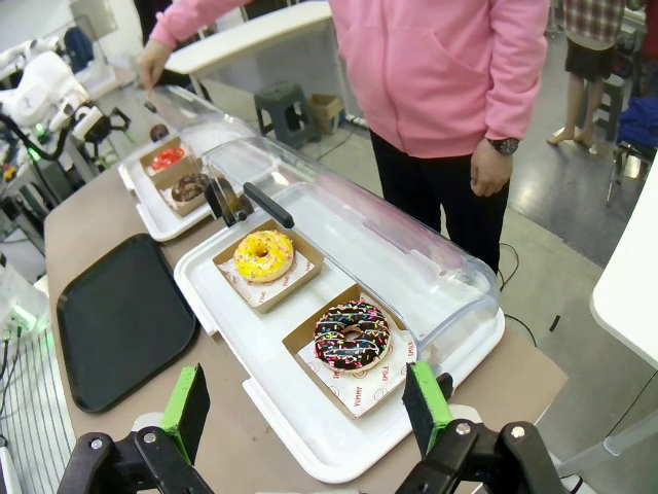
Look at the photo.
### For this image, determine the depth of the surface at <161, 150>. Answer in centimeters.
93.7 cm or so.

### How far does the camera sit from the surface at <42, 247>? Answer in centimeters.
About 181.3 cm.

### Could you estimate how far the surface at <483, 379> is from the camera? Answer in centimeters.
The surface at <483, 379> sits about 41.0 cm away.

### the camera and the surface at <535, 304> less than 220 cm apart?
yep

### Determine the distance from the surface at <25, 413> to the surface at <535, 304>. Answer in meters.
It's about 1.773 m.

